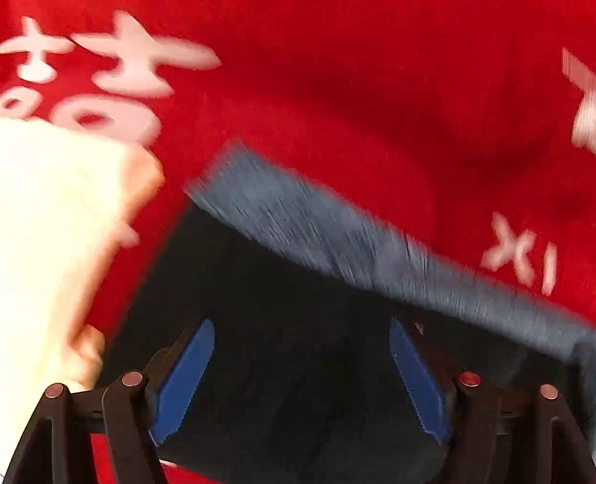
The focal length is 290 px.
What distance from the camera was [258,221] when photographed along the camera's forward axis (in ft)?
0.559

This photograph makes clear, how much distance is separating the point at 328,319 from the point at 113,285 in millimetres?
131

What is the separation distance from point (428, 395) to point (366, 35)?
0.700ft

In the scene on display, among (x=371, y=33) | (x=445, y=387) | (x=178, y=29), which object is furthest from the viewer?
(x=178, y=29)

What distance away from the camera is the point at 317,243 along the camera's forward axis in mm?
175

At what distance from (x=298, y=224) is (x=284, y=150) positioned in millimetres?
71

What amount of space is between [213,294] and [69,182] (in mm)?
139

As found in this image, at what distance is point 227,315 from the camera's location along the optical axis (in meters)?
0.152

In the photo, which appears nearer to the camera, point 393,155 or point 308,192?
point 308,192

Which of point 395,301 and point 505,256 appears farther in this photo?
point 505,256

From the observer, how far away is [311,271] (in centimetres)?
17.0

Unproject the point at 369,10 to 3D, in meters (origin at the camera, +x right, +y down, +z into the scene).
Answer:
(0.048, -0.157, 0.150)

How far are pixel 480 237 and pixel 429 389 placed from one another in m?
0.205

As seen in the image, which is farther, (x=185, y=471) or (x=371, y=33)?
(x=371, y=33)

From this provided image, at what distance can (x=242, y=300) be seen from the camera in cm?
15.6

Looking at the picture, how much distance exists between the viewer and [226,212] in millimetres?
167

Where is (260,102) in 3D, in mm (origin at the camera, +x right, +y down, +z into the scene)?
(-32, -118, 227)

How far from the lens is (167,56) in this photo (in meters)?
0.226

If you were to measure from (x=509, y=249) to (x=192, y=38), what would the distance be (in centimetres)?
34.7

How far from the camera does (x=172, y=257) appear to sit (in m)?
0.157

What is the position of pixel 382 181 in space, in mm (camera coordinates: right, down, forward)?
(68, -49, 226)

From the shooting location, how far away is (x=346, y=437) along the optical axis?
14.0 centimetres

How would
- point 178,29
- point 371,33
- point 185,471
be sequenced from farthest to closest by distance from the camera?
point 178,29
point 371,33
point 185,471
